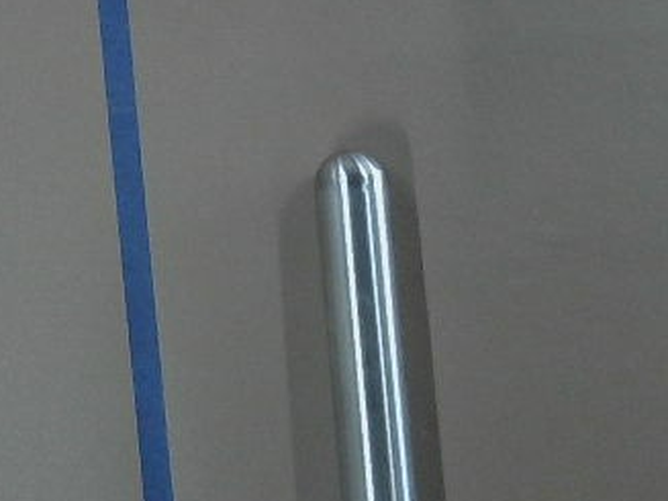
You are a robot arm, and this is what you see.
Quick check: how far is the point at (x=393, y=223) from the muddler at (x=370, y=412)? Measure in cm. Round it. ~6 centimetres.
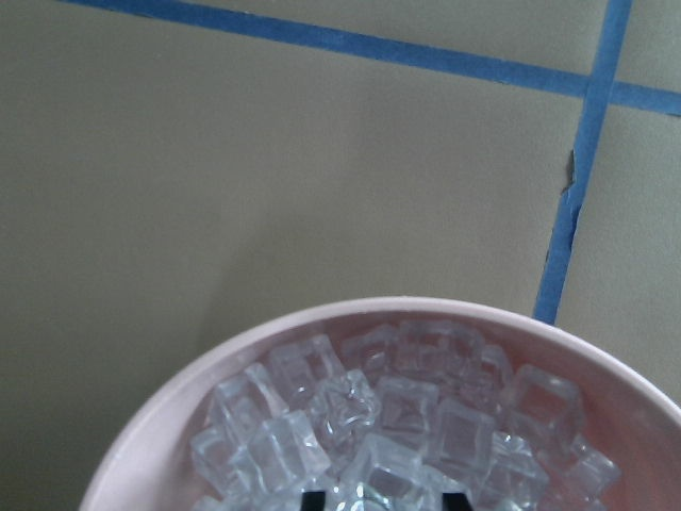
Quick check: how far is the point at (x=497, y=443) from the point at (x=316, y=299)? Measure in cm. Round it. ~10 centimetres.
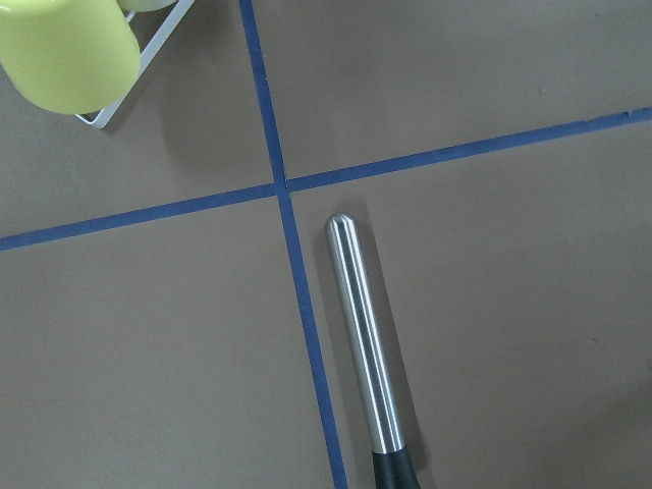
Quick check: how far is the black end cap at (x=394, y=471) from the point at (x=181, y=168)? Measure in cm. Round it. ~27 centimetres.
